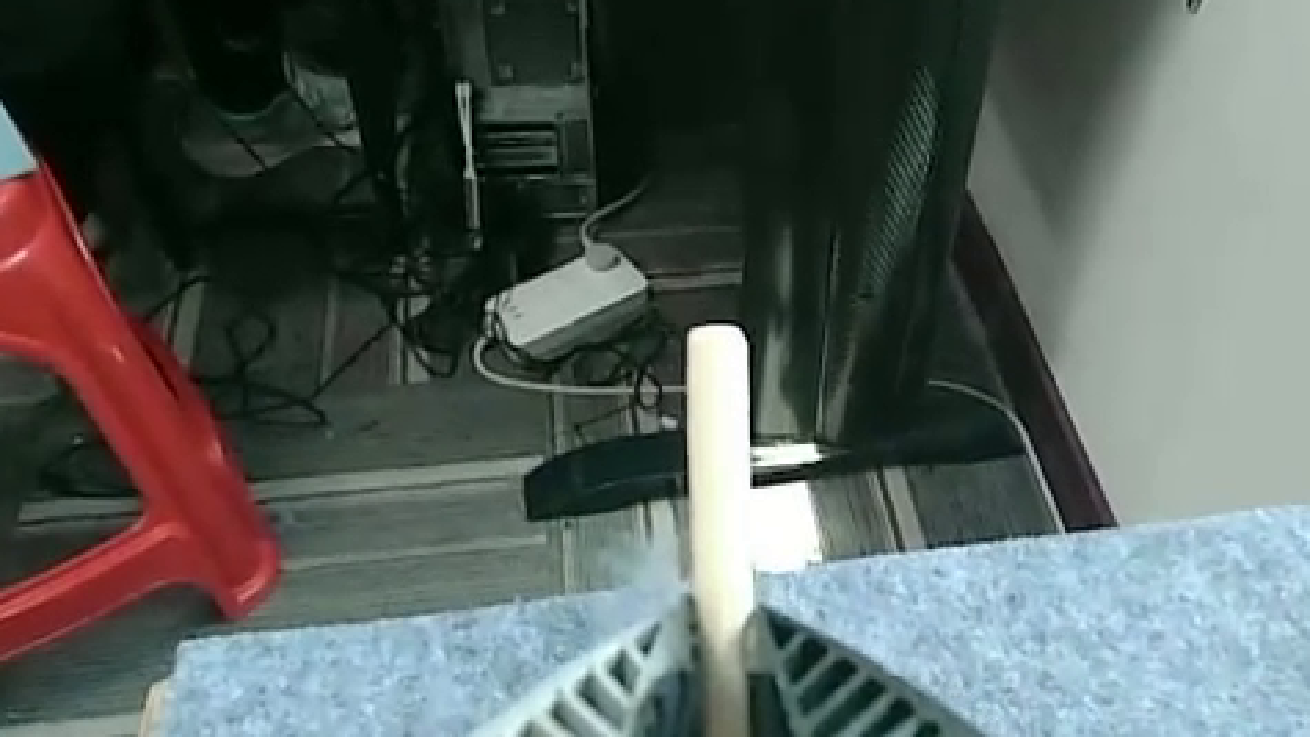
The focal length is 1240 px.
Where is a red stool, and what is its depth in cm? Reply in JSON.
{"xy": [31, 293], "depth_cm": 76.0}
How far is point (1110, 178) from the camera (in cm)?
112.1
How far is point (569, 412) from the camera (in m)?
1.24
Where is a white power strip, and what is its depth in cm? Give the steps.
Pixel: (566, 307)
Opposite edges: (502, 335), (640, 274)
Apparent size = sqrt((640 - 502)**2 + (335 - 274)**2) = 151 px
True size ~ 15.8 cm
Distance = focal length * true size / apparent size = 1240 * 15.8 / 151 = 129.7 cm
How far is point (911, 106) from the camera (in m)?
0.93
